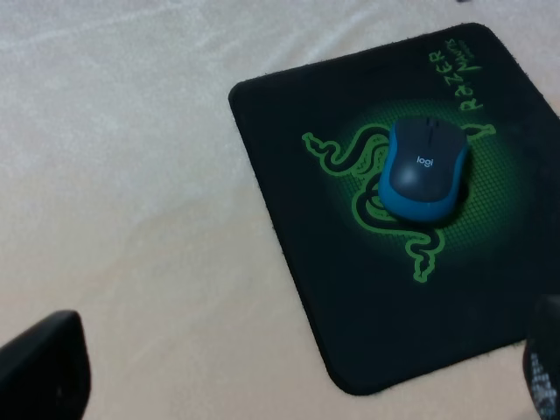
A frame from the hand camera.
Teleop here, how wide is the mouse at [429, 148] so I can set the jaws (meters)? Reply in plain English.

A gripper closing on the mouse at [429, 148] needs an opening of about 0.05m.

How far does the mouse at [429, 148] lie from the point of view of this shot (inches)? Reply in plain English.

The z-distance from the camera to the mouse at [429, 148] is 15in.

